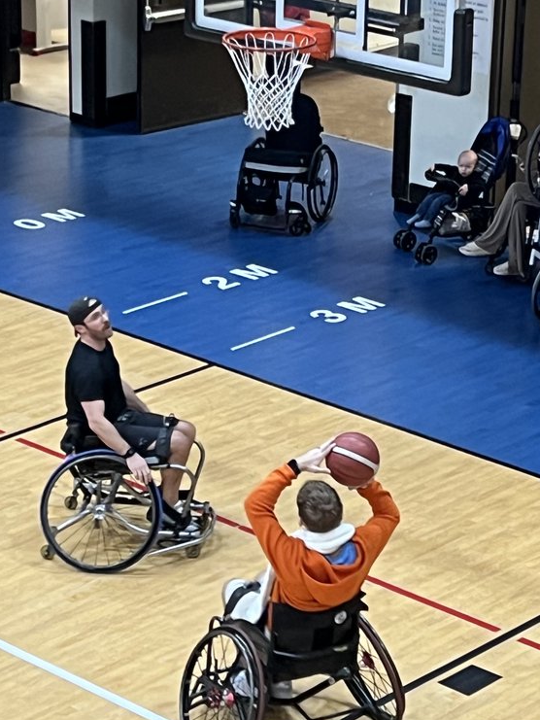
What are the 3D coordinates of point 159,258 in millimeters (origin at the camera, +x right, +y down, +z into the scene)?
(-924, -846, 15303)

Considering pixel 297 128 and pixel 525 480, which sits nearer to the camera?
pixel 525 480

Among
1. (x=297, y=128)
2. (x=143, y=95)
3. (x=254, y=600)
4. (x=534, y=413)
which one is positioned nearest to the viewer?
(x=254, y=600)

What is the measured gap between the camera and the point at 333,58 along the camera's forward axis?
13192 millimetres

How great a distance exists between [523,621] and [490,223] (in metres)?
6.20

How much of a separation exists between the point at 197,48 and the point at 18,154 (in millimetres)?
2462

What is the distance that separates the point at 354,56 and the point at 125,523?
443cm

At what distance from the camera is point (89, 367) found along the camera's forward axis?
9998 millimetres

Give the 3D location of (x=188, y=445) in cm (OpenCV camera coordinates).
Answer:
(-45, 48, 1024)

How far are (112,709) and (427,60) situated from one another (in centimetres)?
569

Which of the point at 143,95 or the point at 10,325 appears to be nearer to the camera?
the point at 10,325

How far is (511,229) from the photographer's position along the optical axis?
1487 cm

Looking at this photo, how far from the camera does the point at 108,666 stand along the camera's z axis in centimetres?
917

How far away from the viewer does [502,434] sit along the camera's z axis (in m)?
12.1

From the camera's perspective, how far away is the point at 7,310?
14.1 meters

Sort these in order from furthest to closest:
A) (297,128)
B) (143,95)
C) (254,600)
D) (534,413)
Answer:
(143,95) → (297,128) → (534,413) → (254,600)

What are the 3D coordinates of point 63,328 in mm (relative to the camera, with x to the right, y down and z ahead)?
(-1542, -232, 13667)

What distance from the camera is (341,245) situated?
15.8 m

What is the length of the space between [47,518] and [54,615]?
0.63 meters

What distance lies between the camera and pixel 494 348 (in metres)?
13.6

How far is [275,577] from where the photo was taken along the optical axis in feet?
26.9

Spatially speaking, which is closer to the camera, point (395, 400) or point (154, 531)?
point (154, 531)

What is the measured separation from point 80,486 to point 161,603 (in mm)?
914
